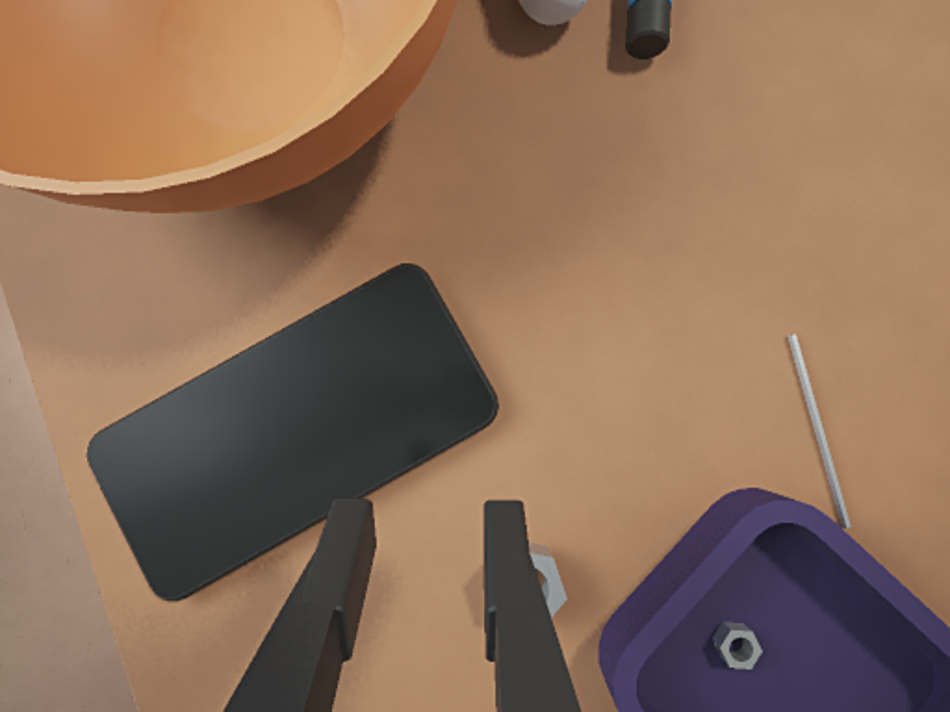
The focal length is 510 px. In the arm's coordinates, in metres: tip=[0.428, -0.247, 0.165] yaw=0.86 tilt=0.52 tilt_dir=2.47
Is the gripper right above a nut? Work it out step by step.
Nut: at (744, 651)
Spot straight below the gripper: (448, 476)
Offset right in the picture ~ 0.108 m
Offset up in the picture ~ -0.061 m
Picture right, in the arm's axes = (cos(yaw), sin(yaw)) = (cos(0.86), sin(0.86)) = (0.652, 0.758)
Picture up, in the arm's axes = (-sin(yaw), cos(yaw)) = (-0.758, 0.652)
Move = offset right * picture right + offset up * picture up = 0.108 * (0.652, 0.758) + (-0.061) * (-0.758, 0.652) = (0.117, 0.042) m
Target = tip + move = (0.428, -0.247) + (0.117, 0.042) = (0.545, -0.205) m
Distance to move = sqrt(0.117**2 + 0.042**2) = 0.124 m
Lined up (within 0.02 m)? 0.124 >= 0.02, so no
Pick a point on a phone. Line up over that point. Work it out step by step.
Phone: at (290, 431)
Spot straight below the gripper: (448, 476)
Offset right in the picture ~ -0.058 m
Offset up in the picture ~ 0.017 m
Picture right, in the arm's axes = (cos(yaw), sin(yaw)) = (cos(0.86), sin(0.86)) = (0.652, 0.758)
Picture up, in the arm's axes = (-sin(yaw), cos(yaw)) = (-0.758, 0.652)
Move = offset right * picture right + offset up * picture up = -0.058 * (0.652, 0.758) + 0.017 * (-0.758, 0.652) = (-0.051, -0.033) m
Target = tip + move = (0.428, -0.247) + (-0.051, -0.033) = (0.377, -0.280) m
Distance to move = sqrt((-0.051)**2 + (-0.033)**2) = 0.061 m
Already lined up (within 0.02 m)? 0.061 >= 0.02, so no
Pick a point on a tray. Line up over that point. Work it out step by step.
Tray: at (793, 612)
Spot straight below the gripper: (448, 476)
Offset right in the picture ~ 0.127 m
Offset up in the picture ~ -0.048 m
Picture right, in the arm's axes = (cos(yaw), sin(yaw)) = (cos(0.86), sin(0.86)) = (0.652, 0.758)
Picture up, in the arm's axes = (-sin(yaw), cos(yaw)) = (-0.758, 0.652)
Move = offset right * picture right + offset up * picture up = 0.127 * (0.652, 0.758) + (-0.048) * (-0.758, 0.652) = (0.119, 0.065) m
Target = tip + move = (0.428, -0.247) + (0.119, 0.065) = (0.547, -0.182) m
Distance to move = sqrt(0.119**2 + 0.065**2) = 0.136 m
Already lined up (within 0.02 m)? 0.136 >= 0.02, so no
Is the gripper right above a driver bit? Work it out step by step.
Driver bit: at (819, 431)
Spot straight below the gripper: (448, 476)
Offset right in the picture ~ 0.139 m
Offset up in the picture ~ 0.018 m
Picture right, in the arm's axes = (cos(yaw), sin(yaw)) = (cos(0.86), sin(0.86)) = (0.652, 0.758)
Picture up, in the arm's axes = (-sin(yaw), cos(yaw)) = (-0.758, 0.652)
Move = offset right * picture right + offset up * picture up = 0.139 * (0.652, 0.758) + 0.018 * (-0.758, 0.652) = (0.077, 0.117) m
Target = tip + move = (0.428, -0.247) + (0.077, 0.117) = (0.505, -0.130) m
Distance to move = sqrt(0.077**2 + 0.117**2) = 0.140 m
Lined up (within 0.02 m)? 0.140 >= 0.02, so no
